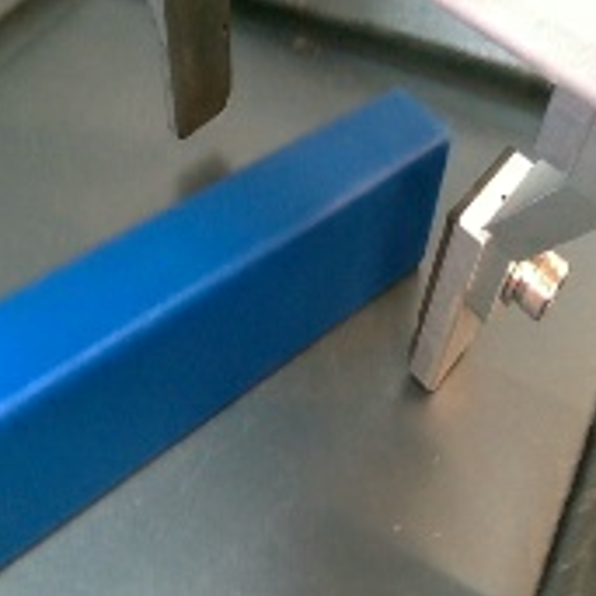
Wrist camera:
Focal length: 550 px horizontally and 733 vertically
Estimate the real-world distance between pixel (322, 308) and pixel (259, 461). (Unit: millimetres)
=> approximately 31 millimetres
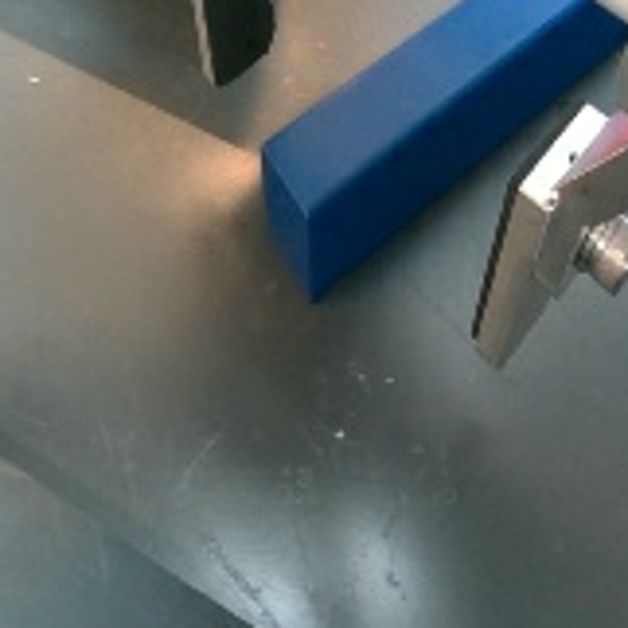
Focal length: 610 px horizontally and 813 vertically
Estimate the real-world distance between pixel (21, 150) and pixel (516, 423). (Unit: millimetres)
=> approximately 158 millimetres
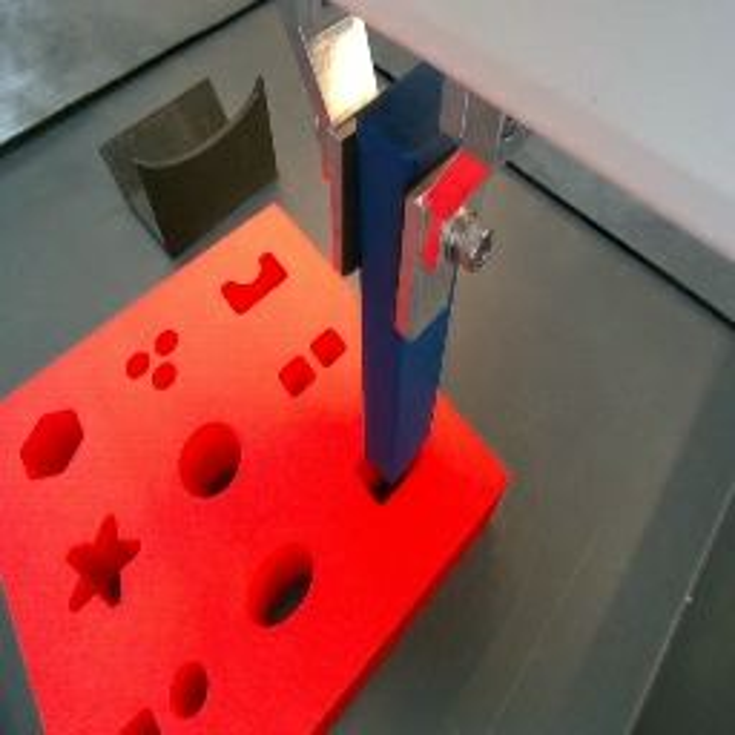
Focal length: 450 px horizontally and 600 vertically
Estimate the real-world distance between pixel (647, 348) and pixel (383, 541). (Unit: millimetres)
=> approximately 248 millimetres
